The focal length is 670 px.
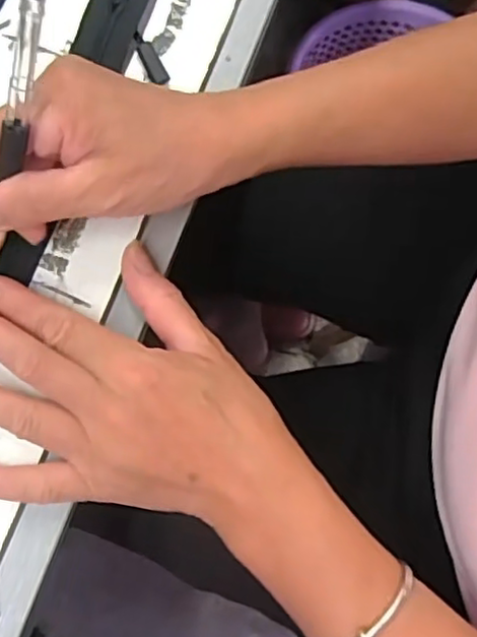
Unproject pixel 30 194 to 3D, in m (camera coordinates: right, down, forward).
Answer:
(-0.086, -0.051, 0.262)

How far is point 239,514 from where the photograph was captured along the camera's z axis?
0.305 meters

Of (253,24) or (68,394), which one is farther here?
(253,24)

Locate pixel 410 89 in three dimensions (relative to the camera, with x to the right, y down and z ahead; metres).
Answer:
(0.078, -0.108, 0.331)

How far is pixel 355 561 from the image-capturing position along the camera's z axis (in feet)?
1.018

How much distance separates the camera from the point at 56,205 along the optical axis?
0.879 ft

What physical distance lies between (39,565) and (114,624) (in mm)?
778

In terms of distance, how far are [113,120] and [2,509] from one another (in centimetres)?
18.0

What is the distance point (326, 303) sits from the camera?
1.773 ft

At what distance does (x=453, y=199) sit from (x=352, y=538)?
297mm

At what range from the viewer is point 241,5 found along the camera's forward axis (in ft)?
1.223

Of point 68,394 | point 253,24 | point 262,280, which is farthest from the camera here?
point 262,280

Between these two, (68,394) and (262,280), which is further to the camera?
(262,280)

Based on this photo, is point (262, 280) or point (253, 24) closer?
point (253, 24)

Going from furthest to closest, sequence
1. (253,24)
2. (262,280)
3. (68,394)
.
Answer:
1. (262,280)
2. (253,24)
3. (68,394)

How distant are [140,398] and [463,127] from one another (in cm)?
21.0

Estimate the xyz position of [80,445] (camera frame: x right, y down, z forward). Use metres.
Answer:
(-0.071, 0.056, 0.290)

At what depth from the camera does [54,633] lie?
3.118 ft

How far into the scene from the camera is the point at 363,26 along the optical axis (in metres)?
0.929

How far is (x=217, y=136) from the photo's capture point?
29.2 centimetres

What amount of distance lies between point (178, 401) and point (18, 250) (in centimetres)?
10.5

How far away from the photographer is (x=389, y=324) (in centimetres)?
53.6

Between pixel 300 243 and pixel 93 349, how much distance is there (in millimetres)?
276
